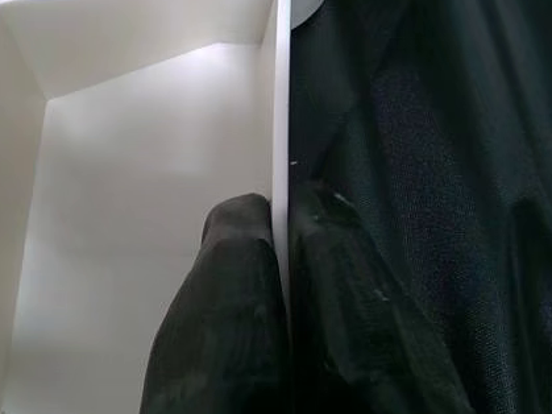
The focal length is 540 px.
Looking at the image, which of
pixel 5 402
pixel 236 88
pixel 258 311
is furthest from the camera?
pixel 236 88

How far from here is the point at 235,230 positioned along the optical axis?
0.077 metres

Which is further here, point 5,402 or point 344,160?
point 344,160

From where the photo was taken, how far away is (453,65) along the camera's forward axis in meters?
0.164

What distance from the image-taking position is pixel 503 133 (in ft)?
0.507

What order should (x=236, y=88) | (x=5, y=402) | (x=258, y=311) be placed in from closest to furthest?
(x=258, y=311), (x=5, y=402), (x=236, y=88)

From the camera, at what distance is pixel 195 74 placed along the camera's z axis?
14.3cm

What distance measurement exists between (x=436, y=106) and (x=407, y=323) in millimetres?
110

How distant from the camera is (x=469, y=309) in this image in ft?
0.454

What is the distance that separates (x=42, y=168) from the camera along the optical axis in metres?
0.112

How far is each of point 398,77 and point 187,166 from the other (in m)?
0.070

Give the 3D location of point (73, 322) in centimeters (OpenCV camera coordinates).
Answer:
(-4.4, 2.5, 11.4)

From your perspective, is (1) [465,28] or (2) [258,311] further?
(1) [465,28]

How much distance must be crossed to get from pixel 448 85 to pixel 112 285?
111 millimetres

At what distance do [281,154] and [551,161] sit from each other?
0.301ft

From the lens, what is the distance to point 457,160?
15.4cm

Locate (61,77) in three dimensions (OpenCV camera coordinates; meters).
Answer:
(-0.047, -0.028, 0.112)

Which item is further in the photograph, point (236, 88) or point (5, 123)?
point (236, 88)

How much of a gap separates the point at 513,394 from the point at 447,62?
9.2cm

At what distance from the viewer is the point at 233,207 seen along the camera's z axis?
97 millimetres

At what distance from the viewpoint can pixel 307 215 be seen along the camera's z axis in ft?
0.263

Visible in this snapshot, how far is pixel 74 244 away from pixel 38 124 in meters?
0.028

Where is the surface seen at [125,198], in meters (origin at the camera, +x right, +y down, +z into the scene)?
(-0.036, -0.002, 0.125)
